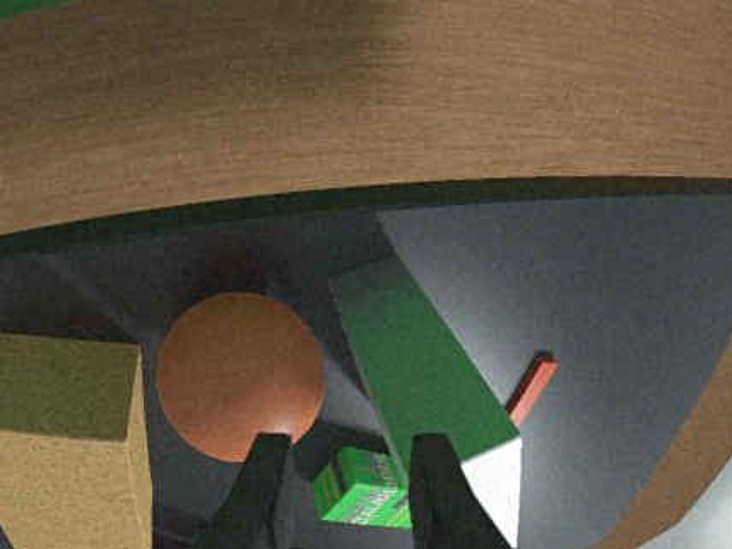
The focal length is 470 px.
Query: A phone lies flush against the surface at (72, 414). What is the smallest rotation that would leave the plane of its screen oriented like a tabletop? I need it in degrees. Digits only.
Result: 90
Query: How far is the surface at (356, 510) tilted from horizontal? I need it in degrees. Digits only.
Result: 0
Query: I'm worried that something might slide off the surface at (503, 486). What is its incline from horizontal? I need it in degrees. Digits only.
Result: 0
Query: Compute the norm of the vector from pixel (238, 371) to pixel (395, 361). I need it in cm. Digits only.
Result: 5.2
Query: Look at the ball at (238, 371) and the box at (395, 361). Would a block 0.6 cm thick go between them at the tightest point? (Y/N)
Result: Y.
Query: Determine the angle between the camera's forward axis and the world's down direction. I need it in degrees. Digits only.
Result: 34
